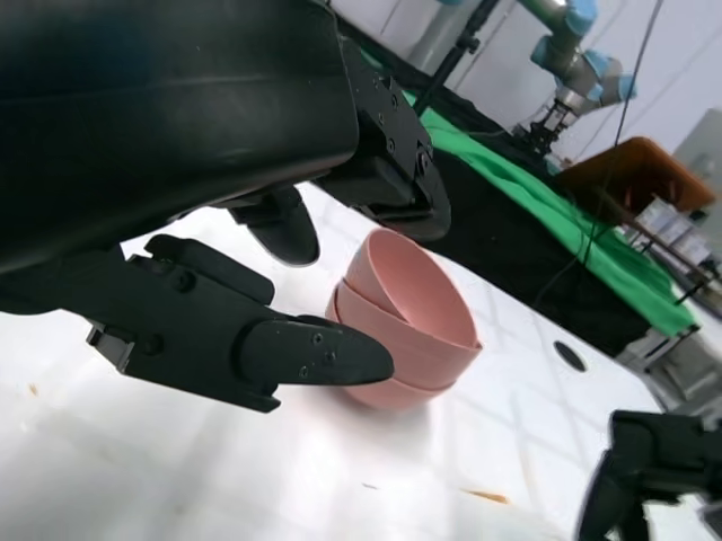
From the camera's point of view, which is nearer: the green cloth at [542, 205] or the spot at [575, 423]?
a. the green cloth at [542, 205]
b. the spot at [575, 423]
b
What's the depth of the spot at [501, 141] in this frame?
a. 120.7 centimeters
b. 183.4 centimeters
a
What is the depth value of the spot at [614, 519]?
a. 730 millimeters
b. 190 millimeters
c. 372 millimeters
b
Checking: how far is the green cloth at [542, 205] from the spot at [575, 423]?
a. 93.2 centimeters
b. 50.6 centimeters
b
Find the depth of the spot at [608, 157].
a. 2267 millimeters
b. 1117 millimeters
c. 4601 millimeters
b
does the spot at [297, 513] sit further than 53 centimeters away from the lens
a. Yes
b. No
b
